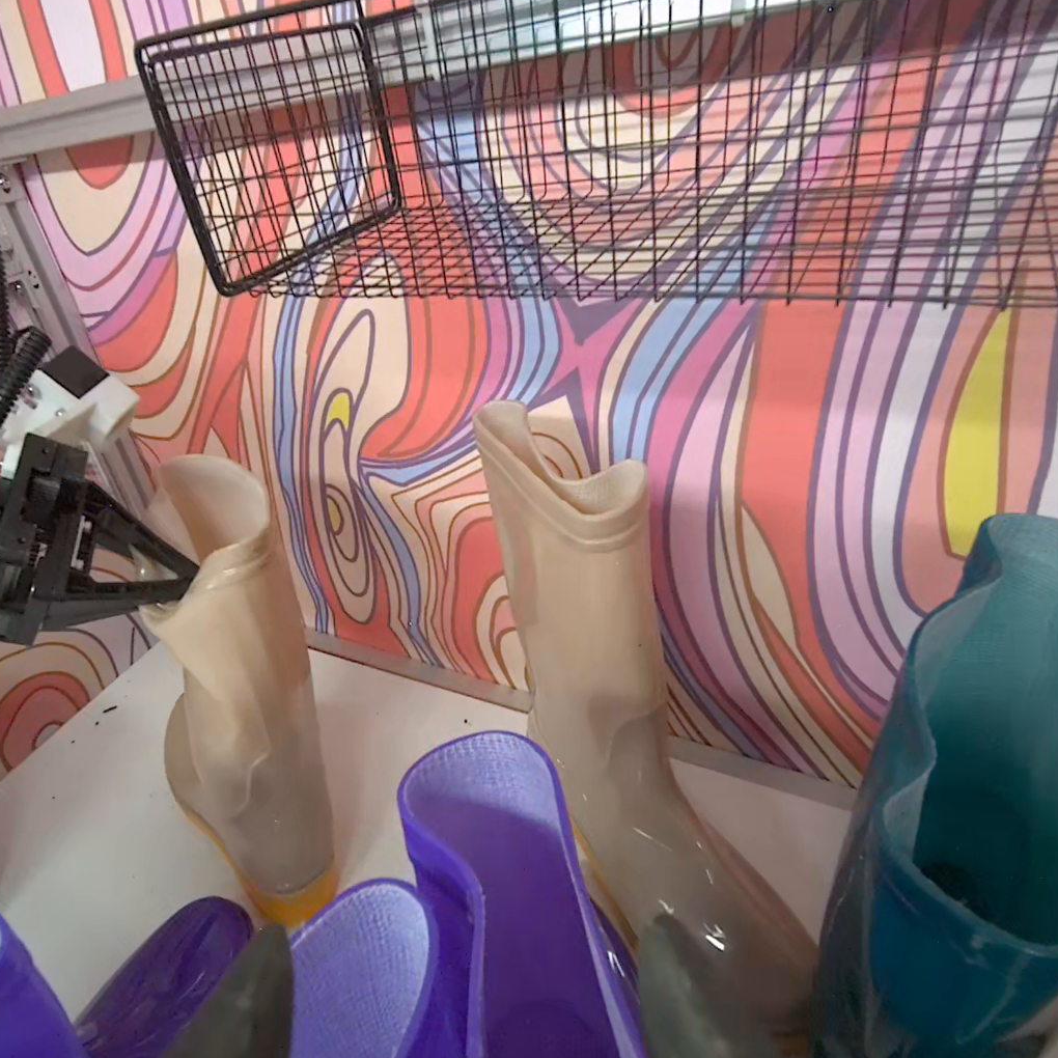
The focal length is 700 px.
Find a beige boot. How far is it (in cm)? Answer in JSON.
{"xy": [241, 753], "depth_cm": 41.5}
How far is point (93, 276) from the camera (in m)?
0.635
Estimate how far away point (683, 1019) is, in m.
0.079
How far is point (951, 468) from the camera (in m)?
0.382
